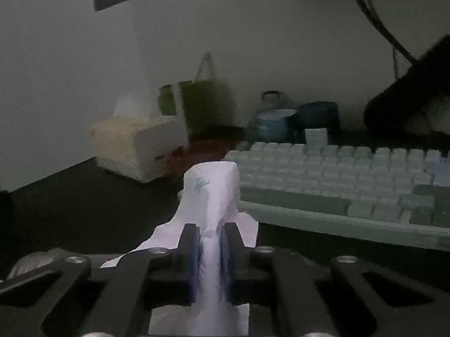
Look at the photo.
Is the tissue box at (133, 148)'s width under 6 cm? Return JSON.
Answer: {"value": false}
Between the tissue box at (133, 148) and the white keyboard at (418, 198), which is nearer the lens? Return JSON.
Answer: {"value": "white keyboard"}
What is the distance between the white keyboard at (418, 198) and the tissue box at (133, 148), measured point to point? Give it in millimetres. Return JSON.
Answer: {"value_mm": 358}
